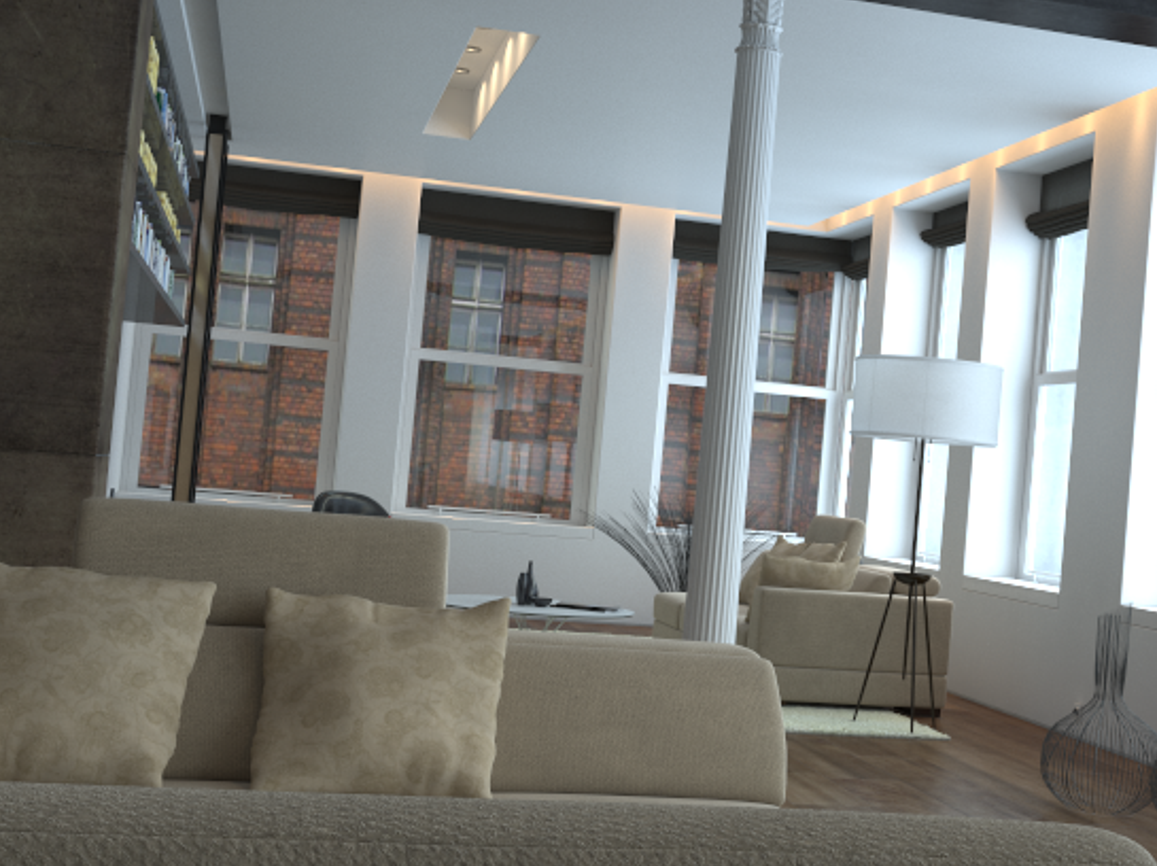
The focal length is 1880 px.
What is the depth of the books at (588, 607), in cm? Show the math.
Edge pixels: (551, 604), (619, 611)
True size ≈ 34.2 cm
Size in the image = √((619 - 551)² + (611 - 604)²) = 68 px
Depth = focal length · true size / size in the image = 1880 · 34.2 / 68 = 945.5 cm
